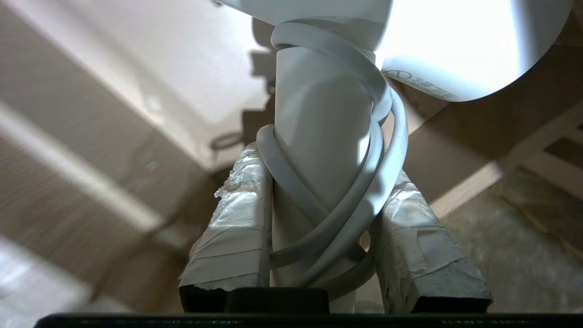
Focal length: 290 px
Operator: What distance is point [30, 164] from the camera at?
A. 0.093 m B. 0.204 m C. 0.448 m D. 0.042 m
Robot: B.
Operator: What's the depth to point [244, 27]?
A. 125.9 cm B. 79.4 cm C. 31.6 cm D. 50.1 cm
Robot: C.
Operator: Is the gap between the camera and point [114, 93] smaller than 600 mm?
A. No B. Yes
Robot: B.
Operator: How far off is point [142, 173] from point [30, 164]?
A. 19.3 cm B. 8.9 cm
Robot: B.
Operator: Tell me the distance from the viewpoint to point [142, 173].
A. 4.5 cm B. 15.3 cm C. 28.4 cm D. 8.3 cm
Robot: C.
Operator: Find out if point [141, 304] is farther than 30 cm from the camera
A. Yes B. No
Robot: B.
